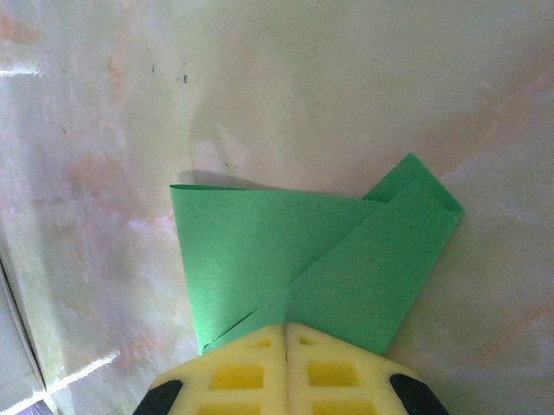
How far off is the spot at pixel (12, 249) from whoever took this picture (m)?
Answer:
Somewhere near 0.338 m.
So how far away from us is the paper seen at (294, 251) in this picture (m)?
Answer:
The depth is 0.084 m.
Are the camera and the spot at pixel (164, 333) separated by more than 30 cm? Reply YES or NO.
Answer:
NO
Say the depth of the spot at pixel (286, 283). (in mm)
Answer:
Depth: 89 mm.
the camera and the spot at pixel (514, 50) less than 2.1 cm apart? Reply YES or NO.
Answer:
NO
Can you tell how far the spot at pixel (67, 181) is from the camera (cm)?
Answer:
The depth is 18.2 cm.
